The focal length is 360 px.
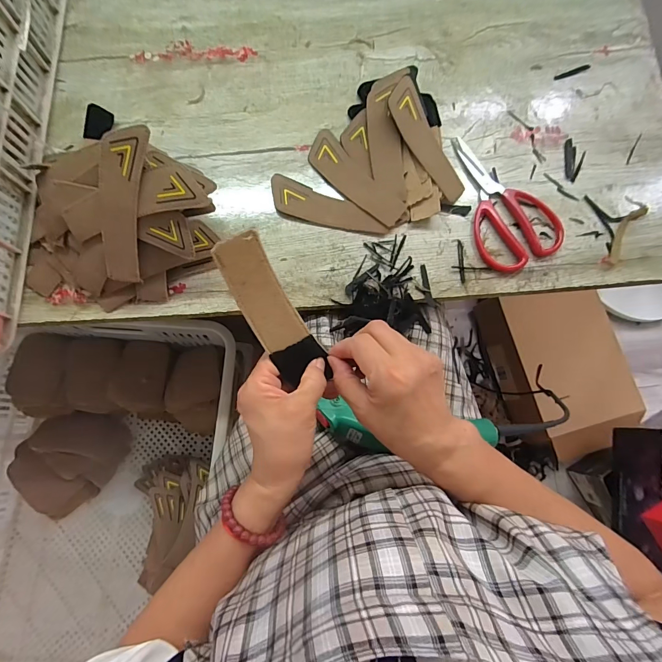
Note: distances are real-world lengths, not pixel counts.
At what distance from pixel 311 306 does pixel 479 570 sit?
12.25 inches

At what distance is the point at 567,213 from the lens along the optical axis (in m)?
0.490

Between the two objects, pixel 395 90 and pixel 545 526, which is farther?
pixel 395 90

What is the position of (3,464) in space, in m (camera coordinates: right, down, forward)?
(-0.609, 0.249, 0.626)

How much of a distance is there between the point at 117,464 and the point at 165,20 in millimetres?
746

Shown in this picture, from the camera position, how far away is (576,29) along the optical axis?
0.562 meters

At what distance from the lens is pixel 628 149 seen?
52.0 centimetres

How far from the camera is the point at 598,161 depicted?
51.0 centimetres

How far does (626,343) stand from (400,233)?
3.102ft

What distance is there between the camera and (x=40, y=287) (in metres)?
0.425

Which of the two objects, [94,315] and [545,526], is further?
[94,315]

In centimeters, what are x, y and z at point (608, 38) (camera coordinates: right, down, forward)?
(39.6, -41.8, 56.0)

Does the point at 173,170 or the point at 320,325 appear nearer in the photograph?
the point at 173,170

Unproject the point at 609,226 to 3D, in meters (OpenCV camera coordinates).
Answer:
(0.357, -0.133, 0.490)

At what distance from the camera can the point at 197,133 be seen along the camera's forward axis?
0.489 m

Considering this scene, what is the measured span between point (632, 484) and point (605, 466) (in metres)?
0.097

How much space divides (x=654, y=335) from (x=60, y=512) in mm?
1514

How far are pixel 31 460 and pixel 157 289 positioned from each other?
46.9cm

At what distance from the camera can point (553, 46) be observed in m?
0.552

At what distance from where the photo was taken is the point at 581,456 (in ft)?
3.082

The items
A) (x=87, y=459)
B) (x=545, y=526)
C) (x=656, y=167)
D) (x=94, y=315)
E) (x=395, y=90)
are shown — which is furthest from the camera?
(x=87, y=459)

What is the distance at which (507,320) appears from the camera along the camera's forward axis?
2.997 feet

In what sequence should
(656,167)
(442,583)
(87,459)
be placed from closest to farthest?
(442,583)
(656,167)
(87,459)
